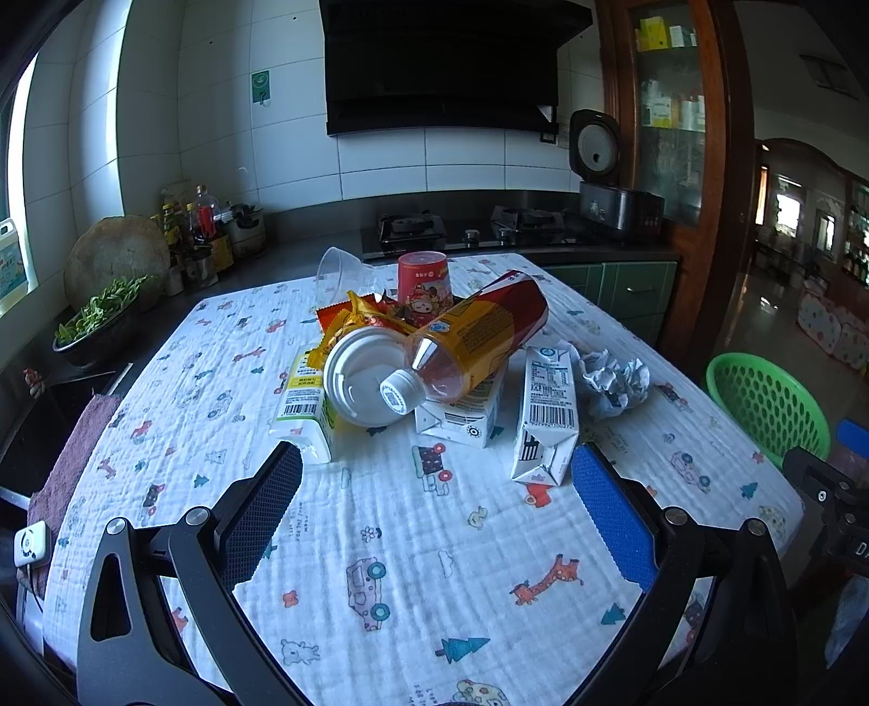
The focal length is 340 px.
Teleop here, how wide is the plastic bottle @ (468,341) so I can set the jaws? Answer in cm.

I'd put it at 6.1 cm.

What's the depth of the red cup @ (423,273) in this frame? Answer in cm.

Close to 36.0 cm.

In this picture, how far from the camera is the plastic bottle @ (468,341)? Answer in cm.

Depth: 25.2 cm.

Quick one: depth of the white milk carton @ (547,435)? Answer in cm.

Depth: 21.6 cm.

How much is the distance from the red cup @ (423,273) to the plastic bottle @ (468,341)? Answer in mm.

About 138 mm, straight-line.

